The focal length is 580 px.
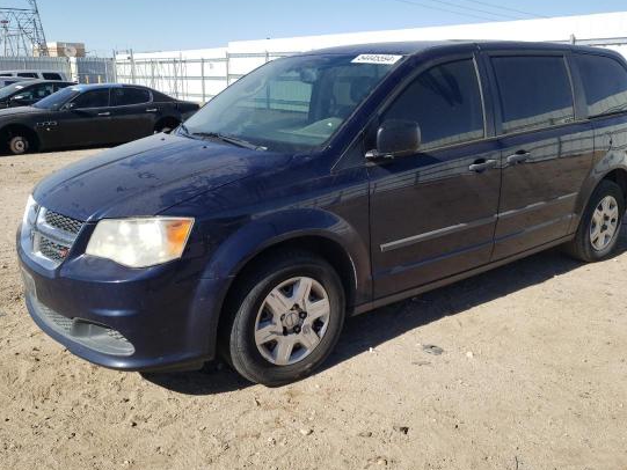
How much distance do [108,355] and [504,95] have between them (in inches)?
120

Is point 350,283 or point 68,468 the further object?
point 350,283

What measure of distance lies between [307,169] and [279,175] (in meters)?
0.17

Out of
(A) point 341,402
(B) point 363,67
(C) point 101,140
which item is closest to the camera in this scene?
(A) point 341,402

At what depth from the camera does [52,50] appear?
49.0 metres

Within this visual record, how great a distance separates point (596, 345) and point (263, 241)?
2.33 metres

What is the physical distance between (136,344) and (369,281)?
4.47 ft

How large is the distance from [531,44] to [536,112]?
0.59 m

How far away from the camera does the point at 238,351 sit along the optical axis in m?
3.02

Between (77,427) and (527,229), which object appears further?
(527,229)

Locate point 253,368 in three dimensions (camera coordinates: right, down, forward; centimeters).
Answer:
(-32, 70, 308)

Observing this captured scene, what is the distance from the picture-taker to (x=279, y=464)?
2638mm

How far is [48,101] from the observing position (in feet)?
40.3

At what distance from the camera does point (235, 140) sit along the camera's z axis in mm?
3609

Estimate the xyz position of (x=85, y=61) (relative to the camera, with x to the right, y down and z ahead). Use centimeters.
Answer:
(-1291, -981, 3312)

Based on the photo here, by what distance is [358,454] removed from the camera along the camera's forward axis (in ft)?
8.85

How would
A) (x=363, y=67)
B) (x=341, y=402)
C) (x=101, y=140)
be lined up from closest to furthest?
(x=341, y=402)
(x=363, y=67)
(x=101, y=140)

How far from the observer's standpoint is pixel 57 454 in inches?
107

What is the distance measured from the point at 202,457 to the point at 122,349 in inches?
25.5

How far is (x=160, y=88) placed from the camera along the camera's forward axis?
92.6 feet

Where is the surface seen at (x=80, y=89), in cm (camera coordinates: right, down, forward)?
(-487, -305, 1227)

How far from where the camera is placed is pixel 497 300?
14.4 feet

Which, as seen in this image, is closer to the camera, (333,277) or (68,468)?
(68,468)
